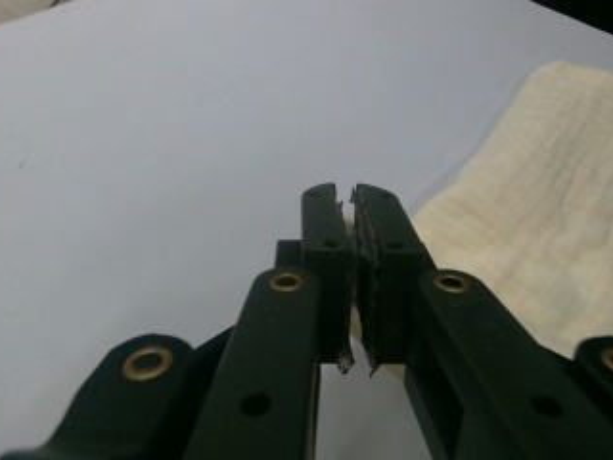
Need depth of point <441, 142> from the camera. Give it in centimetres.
about 22.2 cm
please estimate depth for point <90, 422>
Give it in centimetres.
about 5.0 cm
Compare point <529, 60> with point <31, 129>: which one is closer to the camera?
point <31, 129>
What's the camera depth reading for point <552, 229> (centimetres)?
about 18.7 cm
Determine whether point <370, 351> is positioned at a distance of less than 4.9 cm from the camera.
no
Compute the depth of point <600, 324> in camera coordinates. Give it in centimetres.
about 16.2 cm
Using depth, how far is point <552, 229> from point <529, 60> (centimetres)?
about 14.6 cm
